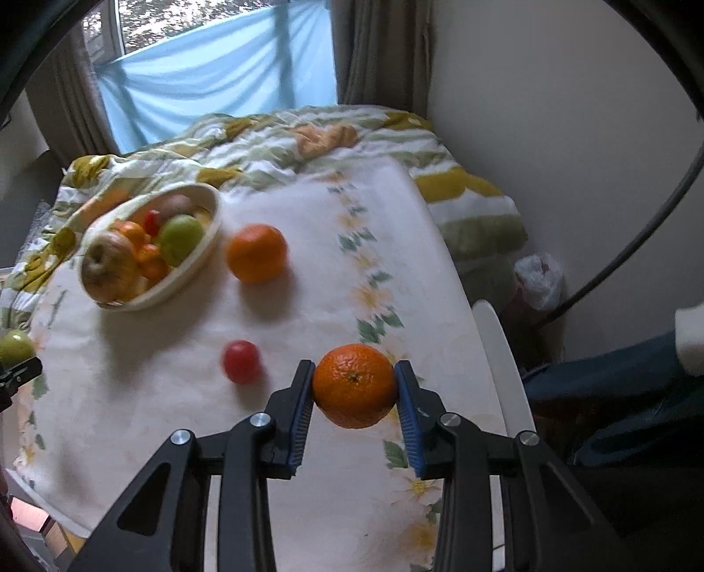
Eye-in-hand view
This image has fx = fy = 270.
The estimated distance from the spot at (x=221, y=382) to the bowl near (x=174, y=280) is 10.2 cm.
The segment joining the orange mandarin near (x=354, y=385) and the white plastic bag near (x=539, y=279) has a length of 68.7 cm.
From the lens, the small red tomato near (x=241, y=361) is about 17.9 cm away.
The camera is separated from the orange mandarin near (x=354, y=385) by 9.4 cm.
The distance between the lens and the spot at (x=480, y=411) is 17.0 cm.
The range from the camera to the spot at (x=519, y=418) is 14.6 cm.
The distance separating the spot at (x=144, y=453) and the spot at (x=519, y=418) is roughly 29.7 cm.
